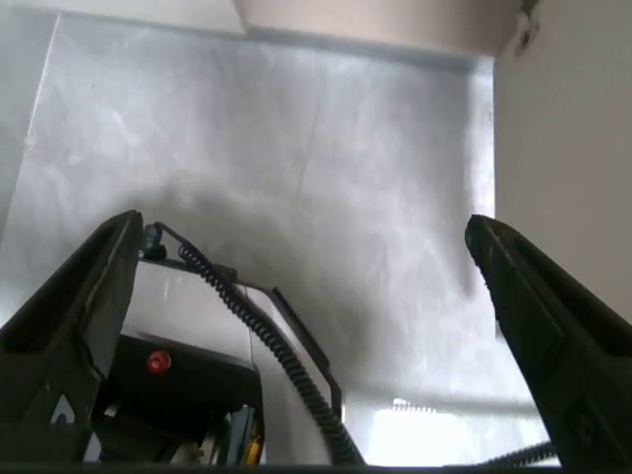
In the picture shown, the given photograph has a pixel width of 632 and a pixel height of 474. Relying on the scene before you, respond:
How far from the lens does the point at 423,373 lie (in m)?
0.750

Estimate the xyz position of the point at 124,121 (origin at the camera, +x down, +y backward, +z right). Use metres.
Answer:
(-0.225, -0.813, -0.376)

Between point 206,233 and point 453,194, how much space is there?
1.446ft

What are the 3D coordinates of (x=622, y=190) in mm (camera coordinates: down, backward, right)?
(-37, -365, 241)

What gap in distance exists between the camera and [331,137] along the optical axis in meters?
0.788

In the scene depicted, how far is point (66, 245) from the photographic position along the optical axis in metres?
0.789

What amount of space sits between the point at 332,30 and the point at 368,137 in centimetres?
19.6

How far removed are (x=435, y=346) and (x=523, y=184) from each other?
33.0 cm

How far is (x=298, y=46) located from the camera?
2.646ft

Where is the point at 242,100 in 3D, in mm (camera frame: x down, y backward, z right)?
(-256, -806, -140)

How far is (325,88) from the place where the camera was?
2.623 ft

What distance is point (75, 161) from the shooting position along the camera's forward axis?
810mm

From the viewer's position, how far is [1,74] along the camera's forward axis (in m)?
0.721

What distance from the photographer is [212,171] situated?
0.793 meters

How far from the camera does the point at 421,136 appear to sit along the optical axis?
30.70 inches

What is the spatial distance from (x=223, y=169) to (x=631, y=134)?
60.5 centimetres

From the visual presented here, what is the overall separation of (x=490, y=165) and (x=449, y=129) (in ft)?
0.302

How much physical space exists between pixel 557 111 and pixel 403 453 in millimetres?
574
